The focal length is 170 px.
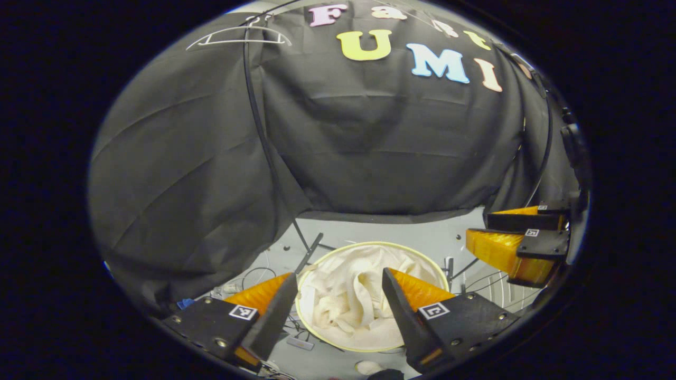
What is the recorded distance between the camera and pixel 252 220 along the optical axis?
0.954 meters

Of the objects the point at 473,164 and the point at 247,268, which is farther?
the point at 247,268

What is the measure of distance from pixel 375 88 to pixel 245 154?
2.660ft

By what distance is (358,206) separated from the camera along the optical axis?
1.122 m

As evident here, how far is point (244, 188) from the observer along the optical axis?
86.1 centimetres

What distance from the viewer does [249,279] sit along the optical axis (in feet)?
3.169

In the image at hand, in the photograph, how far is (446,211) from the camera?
1.118m

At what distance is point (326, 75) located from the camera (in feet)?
2.234

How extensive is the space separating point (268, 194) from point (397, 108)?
3.072ft

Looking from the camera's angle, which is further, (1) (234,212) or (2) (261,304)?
(1) (234,212)

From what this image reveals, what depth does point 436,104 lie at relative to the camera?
0.656 m

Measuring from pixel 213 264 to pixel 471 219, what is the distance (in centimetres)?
193.9

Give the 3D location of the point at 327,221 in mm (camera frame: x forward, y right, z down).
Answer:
(1227, -78, 243)

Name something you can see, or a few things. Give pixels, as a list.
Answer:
- hamper (317, 264)
- clothes (348, 295)

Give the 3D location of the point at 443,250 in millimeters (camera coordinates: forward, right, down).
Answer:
(935, 732, 454)

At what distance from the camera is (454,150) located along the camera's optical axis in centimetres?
75.3

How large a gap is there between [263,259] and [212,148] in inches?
36.31

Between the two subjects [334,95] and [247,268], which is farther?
[247,268]
